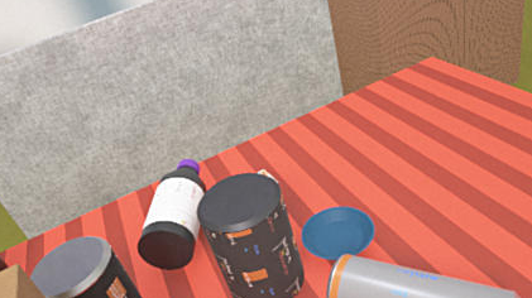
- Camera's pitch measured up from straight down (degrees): 57
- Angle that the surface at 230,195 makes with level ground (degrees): 0
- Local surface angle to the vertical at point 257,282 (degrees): 0
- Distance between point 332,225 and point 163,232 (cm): 18
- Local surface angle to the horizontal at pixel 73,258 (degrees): 0
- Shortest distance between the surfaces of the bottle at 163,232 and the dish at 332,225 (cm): 11
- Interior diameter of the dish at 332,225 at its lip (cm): 7
